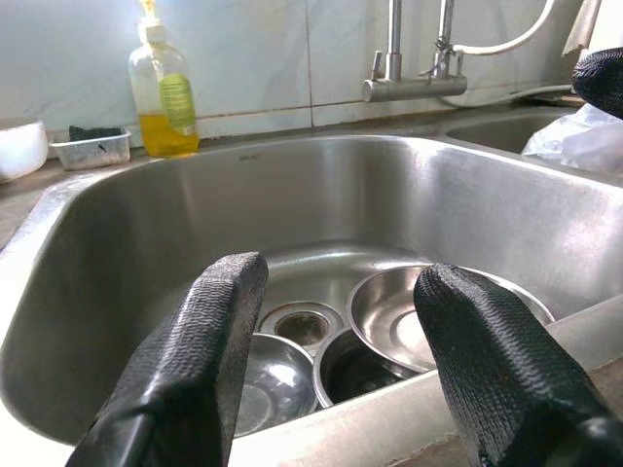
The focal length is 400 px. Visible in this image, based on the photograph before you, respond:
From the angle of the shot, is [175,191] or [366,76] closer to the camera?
[175,191]

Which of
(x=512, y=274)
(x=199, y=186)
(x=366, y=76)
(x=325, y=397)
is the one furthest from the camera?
(x=366, y=76)

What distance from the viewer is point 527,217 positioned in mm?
435

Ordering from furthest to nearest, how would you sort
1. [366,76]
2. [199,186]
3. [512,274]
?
[366,76] > [199,186] > [512,274]

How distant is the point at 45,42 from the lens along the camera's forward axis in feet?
1.608

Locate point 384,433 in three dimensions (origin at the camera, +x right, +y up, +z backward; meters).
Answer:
(0.023, -0.065, -0.128)

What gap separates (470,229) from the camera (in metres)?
0.507

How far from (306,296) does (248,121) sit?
284 millimetres

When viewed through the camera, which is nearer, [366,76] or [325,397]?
[325,397]

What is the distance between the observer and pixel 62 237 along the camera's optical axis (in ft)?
1.065

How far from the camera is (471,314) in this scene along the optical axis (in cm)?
7.5

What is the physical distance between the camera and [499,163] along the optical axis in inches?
17.95

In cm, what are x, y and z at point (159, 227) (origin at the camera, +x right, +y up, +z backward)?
(-19.9, 0.7, -50.8)

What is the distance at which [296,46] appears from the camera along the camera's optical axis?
0.604m

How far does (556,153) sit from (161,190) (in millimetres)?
466

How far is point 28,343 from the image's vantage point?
20.9 centimetres

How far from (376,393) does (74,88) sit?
0.561 metres

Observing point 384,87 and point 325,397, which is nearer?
point 325,397

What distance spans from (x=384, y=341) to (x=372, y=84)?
344 mm

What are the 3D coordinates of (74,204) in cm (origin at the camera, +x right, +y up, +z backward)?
(-23.2, 2.7, -38.2)

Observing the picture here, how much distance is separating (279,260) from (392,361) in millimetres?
303

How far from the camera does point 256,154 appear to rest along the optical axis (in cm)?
57.5

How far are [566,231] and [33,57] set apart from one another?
0.648 meters
